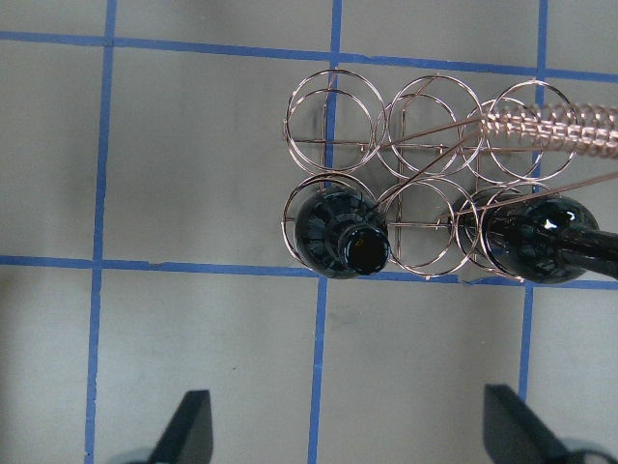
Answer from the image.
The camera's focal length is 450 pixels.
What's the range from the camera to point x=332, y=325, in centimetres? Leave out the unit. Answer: 49.6
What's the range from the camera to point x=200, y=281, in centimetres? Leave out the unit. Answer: 48.6
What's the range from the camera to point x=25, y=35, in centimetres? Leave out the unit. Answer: 46.8
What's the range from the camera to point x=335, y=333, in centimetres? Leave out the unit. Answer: 49.6
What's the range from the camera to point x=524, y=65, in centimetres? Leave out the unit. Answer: 50.2
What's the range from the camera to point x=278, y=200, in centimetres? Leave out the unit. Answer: 48.9
